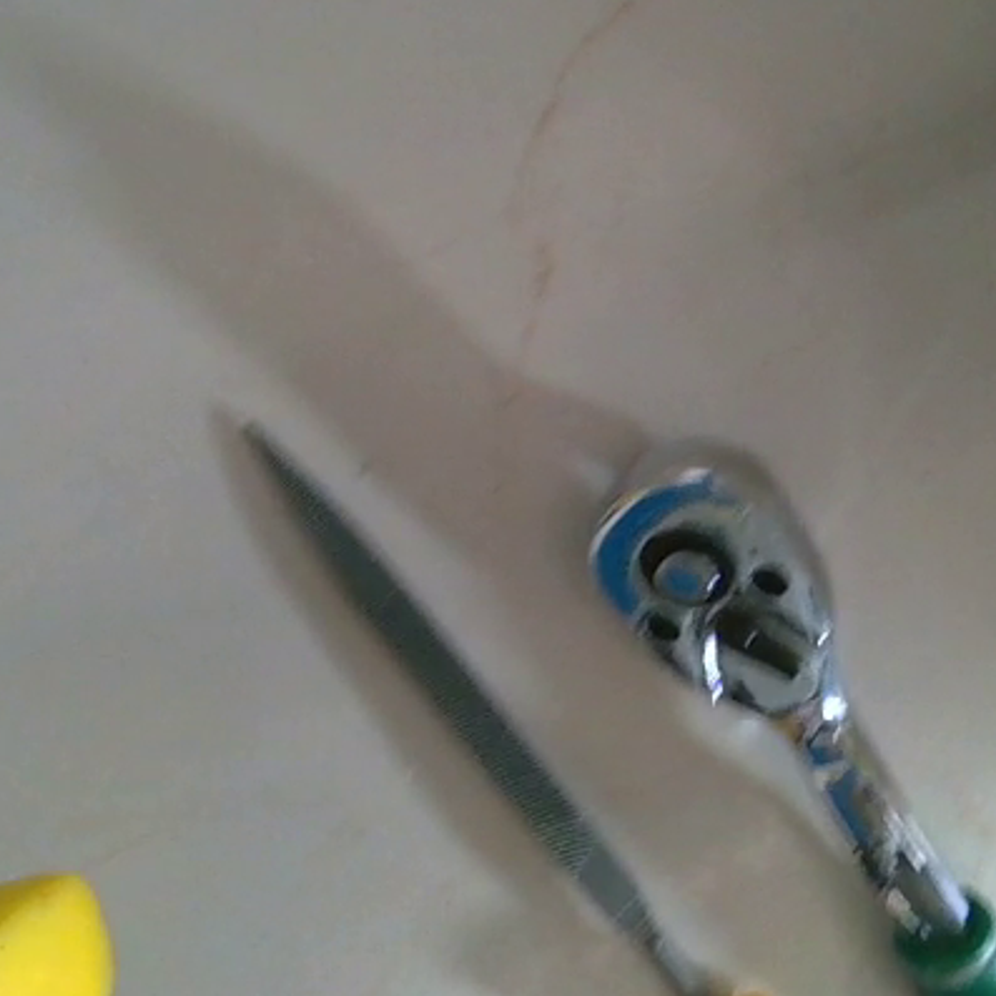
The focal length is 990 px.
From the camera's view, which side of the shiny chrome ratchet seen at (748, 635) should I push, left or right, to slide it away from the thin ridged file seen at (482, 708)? Left.
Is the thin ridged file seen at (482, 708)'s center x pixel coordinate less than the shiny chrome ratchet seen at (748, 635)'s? Yes.
